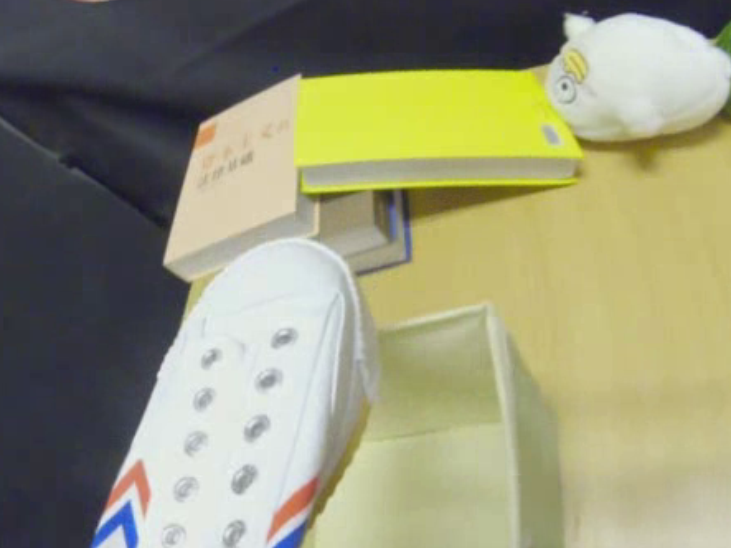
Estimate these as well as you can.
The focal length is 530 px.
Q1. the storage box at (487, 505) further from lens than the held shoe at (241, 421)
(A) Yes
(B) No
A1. (A)

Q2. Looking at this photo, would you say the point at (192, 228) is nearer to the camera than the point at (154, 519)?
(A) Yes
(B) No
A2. (B)

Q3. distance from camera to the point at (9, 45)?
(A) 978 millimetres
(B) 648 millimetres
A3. (B)

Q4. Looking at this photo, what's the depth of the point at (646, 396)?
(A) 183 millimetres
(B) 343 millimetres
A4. (B)

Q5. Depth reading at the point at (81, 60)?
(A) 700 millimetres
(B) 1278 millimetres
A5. (A)

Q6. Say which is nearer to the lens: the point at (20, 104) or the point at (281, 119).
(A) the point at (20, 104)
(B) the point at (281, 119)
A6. (B)

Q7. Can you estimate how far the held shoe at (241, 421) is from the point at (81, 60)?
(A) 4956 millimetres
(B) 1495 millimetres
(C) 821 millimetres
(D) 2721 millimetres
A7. (C)

